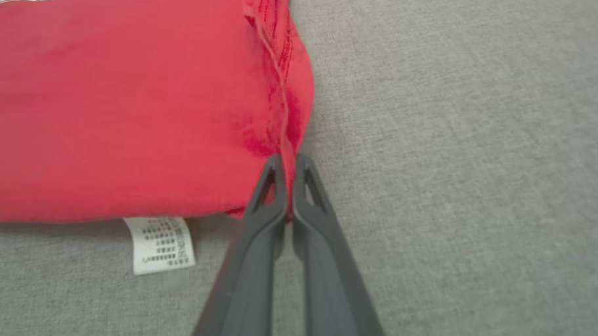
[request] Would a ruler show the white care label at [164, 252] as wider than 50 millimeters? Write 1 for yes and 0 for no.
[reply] 0
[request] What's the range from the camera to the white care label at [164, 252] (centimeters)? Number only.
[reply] 12.6
